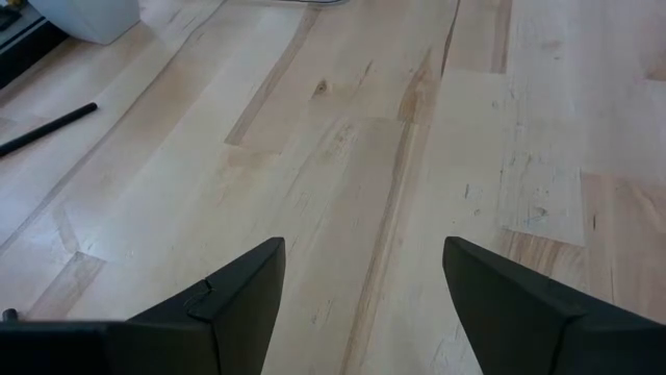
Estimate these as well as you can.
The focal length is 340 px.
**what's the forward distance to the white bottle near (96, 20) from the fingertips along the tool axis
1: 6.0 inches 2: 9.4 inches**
2: 9.4 inches

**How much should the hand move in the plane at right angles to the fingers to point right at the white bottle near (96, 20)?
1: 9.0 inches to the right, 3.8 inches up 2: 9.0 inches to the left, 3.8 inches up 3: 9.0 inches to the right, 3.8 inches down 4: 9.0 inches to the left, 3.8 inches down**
2: 9.0 inches to the left, 3.8 inches up

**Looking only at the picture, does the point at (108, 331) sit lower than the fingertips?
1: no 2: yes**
2: yes

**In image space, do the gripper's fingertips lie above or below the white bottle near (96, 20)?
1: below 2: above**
1: below

